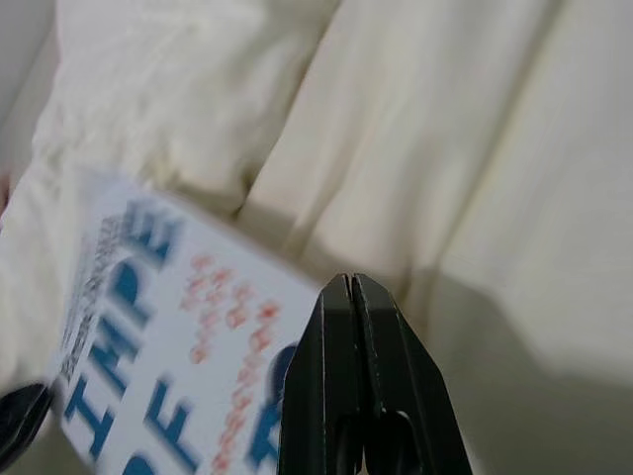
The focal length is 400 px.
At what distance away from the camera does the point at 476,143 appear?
110mm

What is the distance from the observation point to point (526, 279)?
0.099 meters

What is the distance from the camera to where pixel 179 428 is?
5.44 inches

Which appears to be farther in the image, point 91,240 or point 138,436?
point 91,240

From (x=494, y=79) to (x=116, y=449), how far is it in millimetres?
189

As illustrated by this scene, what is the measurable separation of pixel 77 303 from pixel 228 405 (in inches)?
4.79

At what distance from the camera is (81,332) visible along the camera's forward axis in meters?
0.193

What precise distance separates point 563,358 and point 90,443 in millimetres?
185

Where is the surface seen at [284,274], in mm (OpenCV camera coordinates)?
(-10, 13, 124)

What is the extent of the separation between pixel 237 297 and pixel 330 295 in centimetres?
5.3

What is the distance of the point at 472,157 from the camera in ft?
0.363

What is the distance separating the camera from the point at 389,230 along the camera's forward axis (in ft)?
0.413

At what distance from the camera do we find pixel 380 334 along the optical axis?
0.252ft

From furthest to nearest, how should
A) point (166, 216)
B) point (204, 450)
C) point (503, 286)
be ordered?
point (166, 216) → point (204, 450) → point (503, 286)

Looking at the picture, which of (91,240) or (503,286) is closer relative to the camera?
(503,286)

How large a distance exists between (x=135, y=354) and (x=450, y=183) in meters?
0.139

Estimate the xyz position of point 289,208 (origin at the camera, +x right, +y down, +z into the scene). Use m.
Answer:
(-0.012, -0.010, 0.171)

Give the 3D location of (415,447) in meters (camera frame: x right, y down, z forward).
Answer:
(0.015, 0.033, 0.061)

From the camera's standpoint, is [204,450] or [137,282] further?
[137,282]

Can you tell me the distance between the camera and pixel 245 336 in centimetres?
12.8

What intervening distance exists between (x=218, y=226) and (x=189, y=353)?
0.157 ft

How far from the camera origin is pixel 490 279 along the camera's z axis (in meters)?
0.105

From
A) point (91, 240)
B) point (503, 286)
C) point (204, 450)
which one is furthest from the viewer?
point (91, 240)
